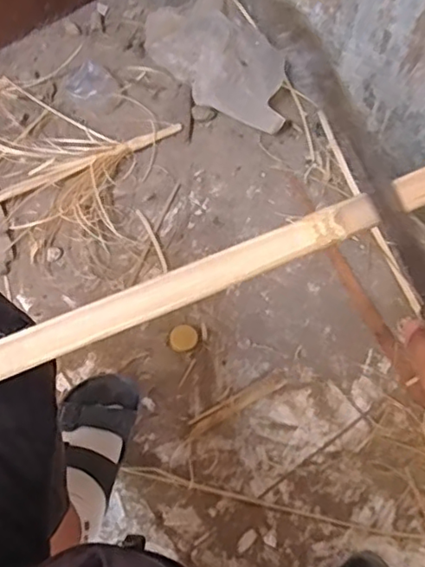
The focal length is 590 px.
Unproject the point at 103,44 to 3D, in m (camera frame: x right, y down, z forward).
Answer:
(-0.200, -0.438, 1.080)

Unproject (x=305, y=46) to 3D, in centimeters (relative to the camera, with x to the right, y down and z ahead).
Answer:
(5.4, -13.8, 34.8)

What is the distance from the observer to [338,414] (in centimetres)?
80.8

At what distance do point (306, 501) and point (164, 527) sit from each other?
0.602ft

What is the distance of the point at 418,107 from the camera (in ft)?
2.75

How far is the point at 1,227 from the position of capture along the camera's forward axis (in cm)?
90.8

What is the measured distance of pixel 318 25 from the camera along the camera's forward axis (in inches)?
35.23

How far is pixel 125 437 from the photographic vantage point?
753 mm

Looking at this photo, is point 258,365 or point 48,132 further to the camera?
point 48,132

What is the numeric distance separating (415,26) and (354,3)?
0.343 feet

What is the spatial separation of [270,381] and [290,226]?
47.6cm

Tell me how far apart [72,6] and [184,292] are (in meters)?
0.94

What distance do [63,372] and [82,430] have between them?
0.383ft

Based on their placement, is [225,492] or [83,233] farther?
[83,233]

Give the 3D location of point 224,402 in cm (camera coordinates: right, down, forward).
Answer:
(1.6, 16.3, 80.8)

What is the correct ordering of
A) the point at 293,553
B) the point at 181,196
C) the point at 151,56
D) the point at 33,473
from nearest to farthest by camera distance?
the point at 33,473 < the point at 293,553 < the point at 181,196 < the point at 151,56

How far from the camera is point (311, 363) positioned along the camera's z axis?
2.740 ft

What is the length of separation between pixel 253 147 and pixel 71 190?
309mm

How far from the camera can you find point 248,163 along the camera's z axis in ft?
3.22

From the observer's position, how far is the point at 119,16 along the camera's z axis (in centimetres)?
110.4

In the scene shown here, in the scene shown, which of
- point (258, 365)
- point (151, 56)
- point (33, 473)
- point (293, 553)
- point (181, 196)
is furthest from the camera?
point (151, 56)

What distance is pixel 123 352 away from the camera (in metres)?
0.83

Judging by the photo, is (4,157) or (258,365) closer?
(258,365)
